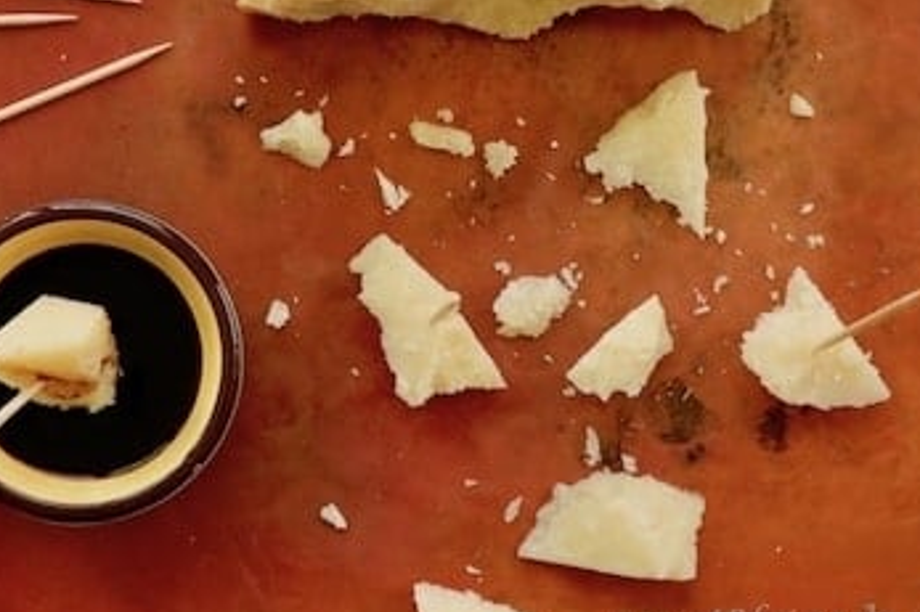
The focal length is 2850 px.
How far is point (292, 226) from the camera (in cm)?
63.3
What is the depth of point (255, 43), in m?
0.636
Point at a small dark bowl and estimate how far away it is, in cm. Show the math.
Position in the image: (144, 335)
Edge pixels: (59, 202), (120, 517)
Size in pixels = √((120 - 59)² + (517 - 202)²) = 321 px
Actual size ≈ 6.9 cm
Distance from the camera = focal length · actual size / size in pixels = 2850 · 6.9 / 321 = 61.3 cm
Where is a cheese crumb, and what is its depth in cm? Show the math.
Position in the image: (619, 528)
Edge pixels: (528, 531), (701, 528)
Size in pixels = √((701 - 528)² + (531 - 528)²) = 173 px
Actual size ≈ 3.8 cm
Distance from the camera = focal length · actual size / size in pixels = 2850 · 3.8 / 173 = 62.6 cm
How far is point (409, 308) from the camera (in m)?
0.622
